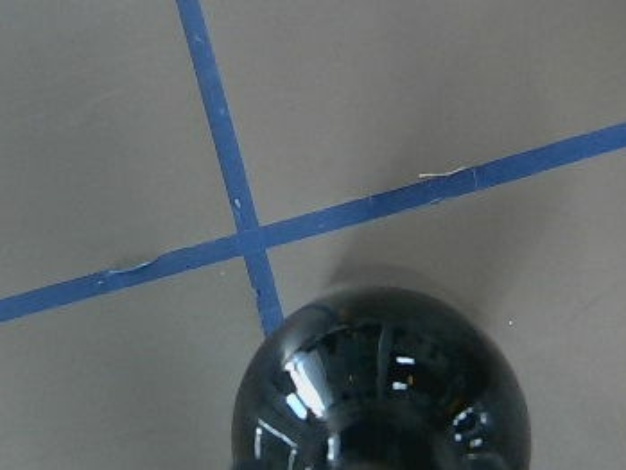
From where this photo was taken, how far away is the point at column 531, row 257 (inches)?

It's about 13.6 inches away.

In this photo, does the point at column 460, row 196 lie less than 6 inches from the point the shot was taken from?

No.

What's the distance to the point at column 469, row 329 from the camera position (inches)?

9.2 inches from the camera.

